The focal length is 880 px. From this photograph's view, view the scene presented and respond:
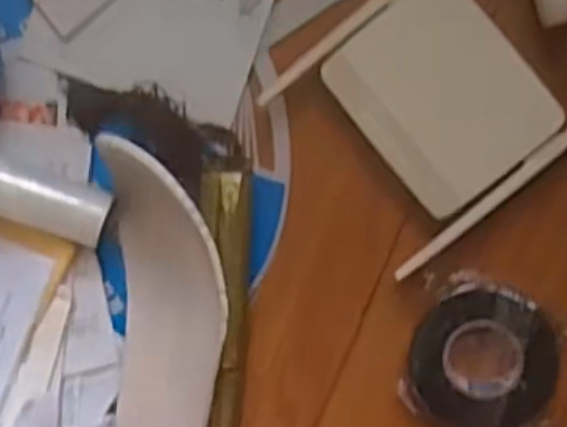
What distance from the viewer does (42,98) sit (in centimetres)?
54.4

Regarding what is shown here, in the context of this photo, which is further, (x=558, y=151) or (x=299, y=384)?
(x=299, y=384)

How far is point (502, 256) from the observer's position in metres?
0.508

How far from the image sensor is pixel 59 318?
21.30 inches

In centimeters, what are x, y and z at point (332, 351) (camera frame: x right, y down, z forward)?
(3.0, 8.3, 53.4)

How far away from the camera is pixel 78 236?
0.514 meters

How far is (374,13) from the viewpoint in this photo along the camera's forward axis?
48.8 cm

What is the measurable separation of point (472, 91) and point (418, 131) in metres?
0.038

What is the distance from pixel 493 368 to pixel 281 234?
14.6 cm

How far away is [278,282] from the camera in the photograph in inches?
21.10

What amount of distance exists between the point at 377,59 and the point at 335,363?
0.602 ft

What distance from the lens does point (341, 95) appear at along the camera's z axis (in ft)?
1.626

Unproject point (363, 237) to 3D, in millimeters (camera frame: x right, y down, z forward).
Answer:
(48, 14, 521)

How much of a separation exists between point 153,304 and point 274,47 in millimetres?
172

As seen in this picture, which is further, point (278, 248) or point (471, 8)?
point (278, 248)

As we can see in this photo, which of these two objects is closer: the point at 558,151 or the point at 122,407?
the point at 558,151

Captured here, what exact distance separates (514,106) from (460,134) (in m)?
0.033

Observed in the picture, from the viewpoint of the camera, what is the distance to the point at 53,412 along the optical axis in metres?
0.548

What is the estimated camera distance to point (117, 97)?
1.734 feet

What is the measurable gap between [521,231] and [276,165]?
5.84 inches

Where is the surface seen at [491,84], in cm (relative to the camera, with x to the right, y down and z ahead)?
(11.5, -7.1, 47.8)
